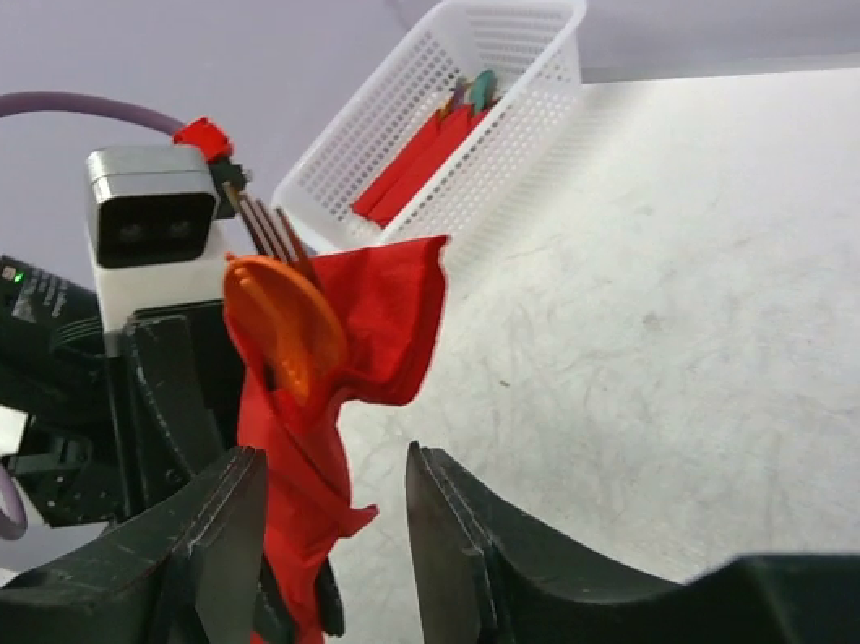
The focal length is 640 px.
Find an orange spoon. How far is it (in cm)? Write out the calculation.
Location: (278, 307)
Edges: (241, 258), (325, 373)
Apparent span = √((325 − 241)² + (373 − 258)²) = 142 px
True span ≈ 3.5 cm
Depth = focal length × true span ÷ apparent span = 640 × 3.5 ÷ 142 = 15.8 cm
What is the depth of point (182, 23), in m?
0.718
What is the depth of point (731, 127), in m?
0.546
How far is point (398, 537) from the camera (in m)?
0.555
